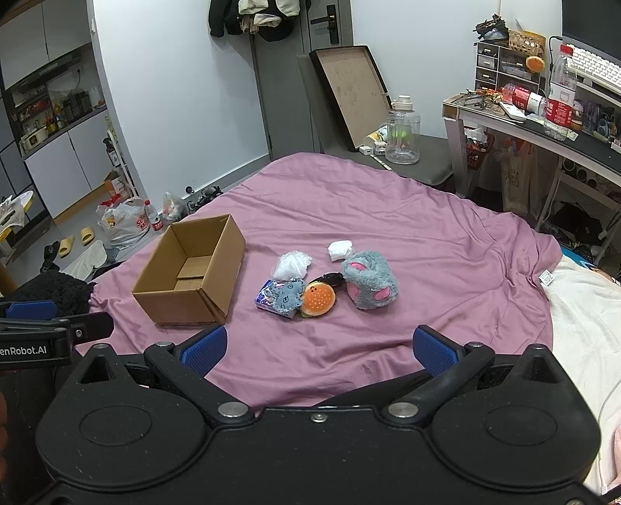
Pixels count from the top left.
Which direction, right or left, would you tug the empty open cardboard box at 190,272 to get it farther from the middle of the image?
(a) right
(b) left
b
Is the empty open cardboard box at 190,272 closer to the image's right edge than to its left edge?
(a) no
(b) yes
a
